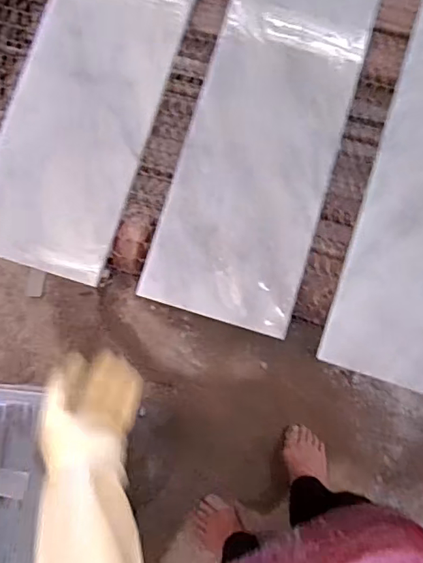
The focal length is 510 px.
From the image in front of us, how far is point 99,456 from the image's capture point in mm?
472

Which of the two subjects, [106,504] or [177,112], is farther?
[177,112]

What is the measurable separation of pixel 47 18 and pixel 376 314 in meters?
0.491

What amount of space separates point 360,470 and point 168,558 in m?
0.499

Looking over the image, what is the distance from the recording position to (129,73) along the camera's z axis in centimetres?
56.5

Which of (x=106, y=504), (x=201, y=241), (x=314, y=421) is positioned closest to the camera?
(x=106, y=504)

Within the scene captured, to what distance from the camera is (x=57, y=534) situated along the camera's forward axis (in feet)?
1.415

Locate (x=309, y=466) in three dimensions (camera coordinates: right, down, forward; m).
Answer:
(0.233, 0.435, 1.217)

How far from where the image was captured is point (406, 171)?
513mm

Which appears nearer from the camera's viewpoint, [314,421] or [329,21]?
[329,21]

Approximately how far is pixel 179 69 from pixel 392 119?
24.3cm

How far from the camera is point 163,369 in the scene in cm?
132.0

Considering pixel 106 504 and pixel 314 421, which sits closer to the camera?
pixel 106 504

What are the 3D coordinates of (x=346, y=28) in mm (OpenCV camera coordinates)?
(148, -277, 541)

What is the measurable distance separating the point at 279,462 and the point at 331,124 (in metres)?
0.923

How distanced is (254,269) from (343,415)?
33.57 inches

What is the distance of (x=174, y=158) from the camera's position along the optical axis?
559mm

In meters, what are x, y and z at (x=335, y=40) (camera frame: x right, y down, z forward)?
(0.135, -0.262, 0.539)

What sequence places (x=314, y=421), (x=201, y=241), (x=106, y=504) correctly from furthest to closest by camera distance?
(x=314, y=421) → (x=201, y=241) → (x=106, y=504)

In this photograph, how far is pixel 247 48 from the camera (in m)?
0.540

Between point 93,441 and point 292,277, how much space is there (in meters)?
0.245

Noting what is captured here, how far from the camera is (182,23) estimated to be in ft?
1.871

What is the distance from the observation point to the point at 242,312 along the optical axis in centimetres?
51.5
